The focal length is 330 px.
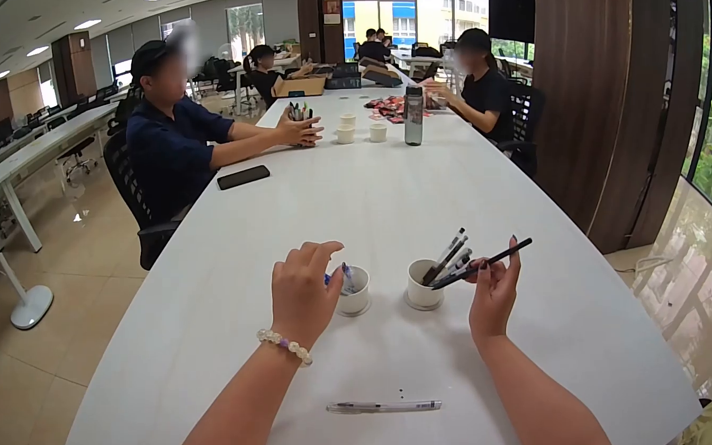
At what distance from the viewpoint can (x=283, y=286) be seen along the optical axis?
35.9 centimetres

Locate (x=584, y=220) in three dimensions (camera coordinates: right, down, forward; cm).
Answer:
(122.7, 0.4, 143.6)

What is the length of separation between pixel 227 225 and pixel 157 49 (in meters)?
0.650

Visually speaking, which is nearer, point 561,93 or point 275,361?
point 275,361

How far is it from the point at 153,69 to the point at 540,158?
1876 mm

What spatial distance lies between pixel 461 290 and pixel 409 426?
0.276 metres

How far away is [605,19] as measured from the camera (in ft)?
3.073

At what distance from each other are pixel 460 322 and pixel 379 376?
16.0 centimetres

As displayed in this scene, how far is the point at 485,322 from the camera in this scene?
39.5 centimetres

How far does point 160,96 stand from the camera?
2.964 ft

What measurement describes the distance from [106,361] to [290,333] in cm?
35.5

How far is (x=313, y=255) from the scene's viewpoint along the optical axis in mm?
371

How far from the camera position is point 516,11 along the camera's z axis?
1772 mm

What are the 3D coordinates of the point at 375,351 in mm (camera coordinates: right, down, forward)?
(28, 185, 441)

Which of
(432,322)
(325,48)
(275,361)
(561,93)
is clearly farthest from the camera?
(325,48)

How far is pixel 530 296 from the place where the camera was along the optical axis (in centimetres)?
46.8

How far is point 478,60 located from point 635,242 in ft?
4.783

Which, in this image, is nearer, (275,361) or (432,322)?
(275,361)

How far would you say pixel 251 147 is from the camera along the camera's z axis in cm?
105.2

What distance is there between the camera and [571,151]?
1404 millimetres

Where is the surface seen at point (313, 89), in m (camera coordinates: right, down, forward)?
(-0.257, -0.811, 1.860)

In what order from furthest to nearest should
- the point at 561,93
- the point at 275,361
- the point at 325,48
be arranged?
1. the point at 325,48
2. the point at 561,93
3. the point at 275,361
